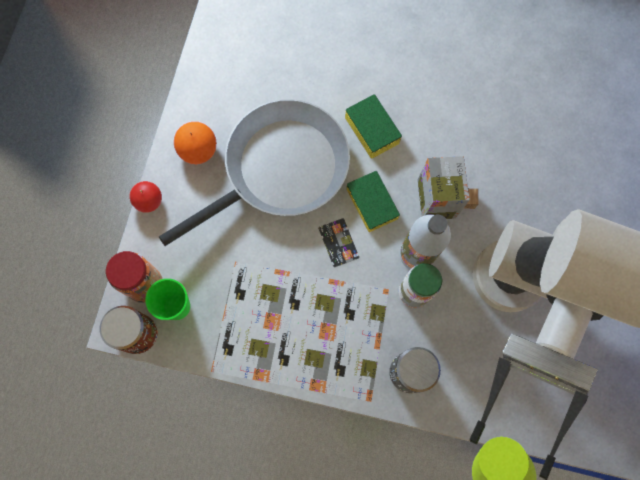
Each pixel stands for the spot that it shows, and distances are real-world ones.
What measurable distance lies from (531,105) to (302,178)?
495 mm

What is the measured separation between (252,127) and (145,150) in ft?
3.101

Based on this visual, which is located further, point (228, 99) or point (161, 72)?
point (161, 72)

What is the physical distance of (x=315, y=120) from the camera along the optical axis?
4.192ft

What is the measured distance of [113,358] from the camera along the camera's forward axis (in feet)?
6.354

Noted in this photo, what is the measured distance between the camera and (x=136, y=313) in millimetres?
1086

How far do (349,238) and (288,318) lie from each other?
19.3cm

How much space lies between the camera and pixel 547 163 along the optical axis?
1.282 meters

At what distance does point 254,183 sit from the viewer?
49.55 inches

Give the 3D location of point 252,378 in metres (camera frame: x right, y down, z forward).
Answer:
(-0.123, 0.252, 1.168)

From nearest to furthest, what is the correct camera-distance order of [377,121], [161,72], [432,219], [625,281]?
[625,281] → [432,219] → [377,121] → [161,72]

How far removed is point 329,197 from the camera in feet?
3.976

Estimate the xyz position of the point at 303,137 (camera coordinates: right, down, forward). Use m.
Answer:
(-0.033, -0.205, 1.284)

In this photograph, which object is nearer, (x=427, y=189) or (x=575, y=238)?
(x=575, y=238)

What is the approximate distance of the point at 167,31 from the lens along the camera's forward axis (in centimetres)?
222.0

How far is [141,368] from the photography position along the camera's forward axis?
1.930 m

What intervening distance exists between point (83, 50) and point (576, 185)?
66.91 inches

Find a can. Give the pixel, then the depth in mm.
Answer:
(415, 370), 1067 mm
